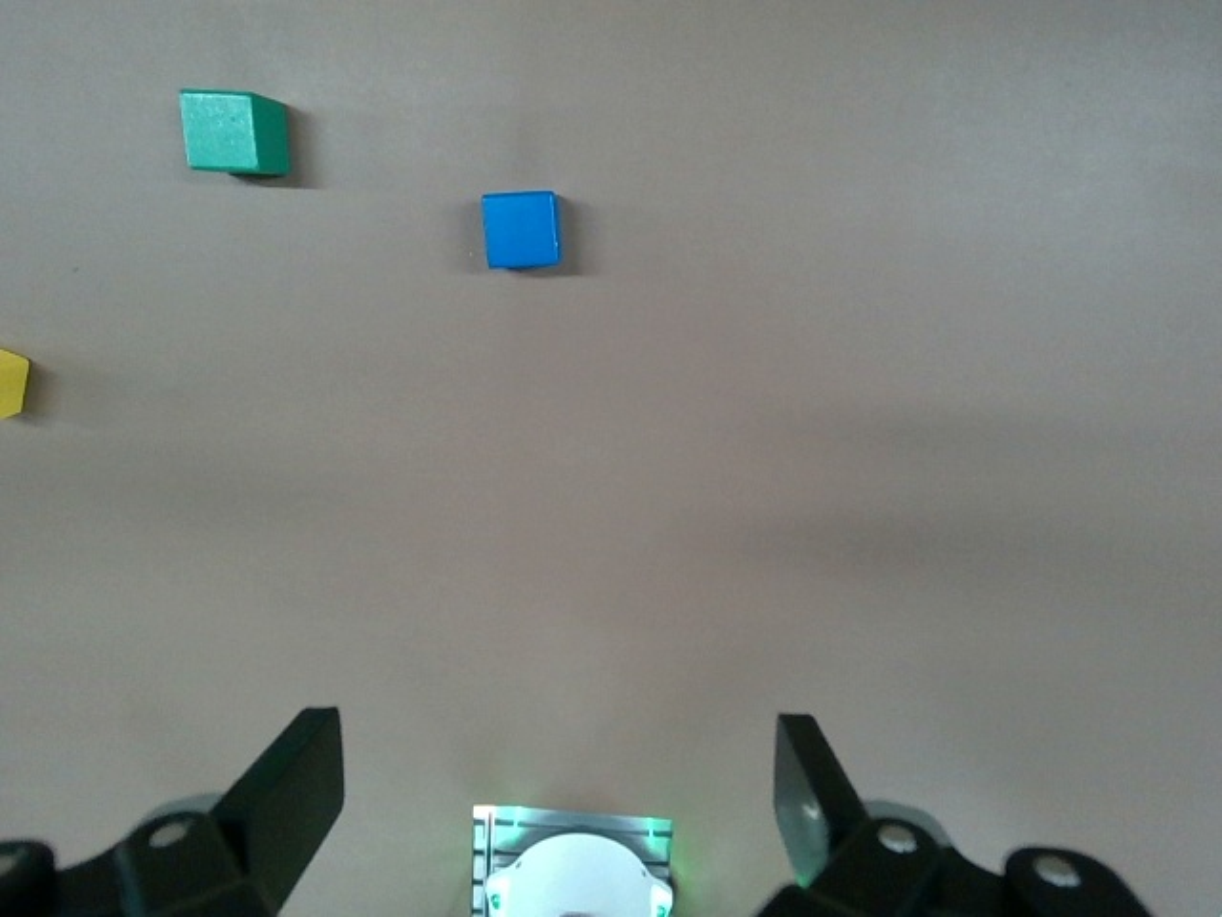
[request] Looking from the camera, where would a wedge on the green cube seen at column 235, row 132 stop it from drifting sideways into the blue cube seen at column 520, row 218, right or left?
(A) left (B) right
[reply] (B)
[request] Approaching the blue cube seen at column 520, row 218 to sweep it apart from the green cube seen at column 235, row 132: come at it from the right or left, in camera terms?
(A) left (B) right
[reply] (A)
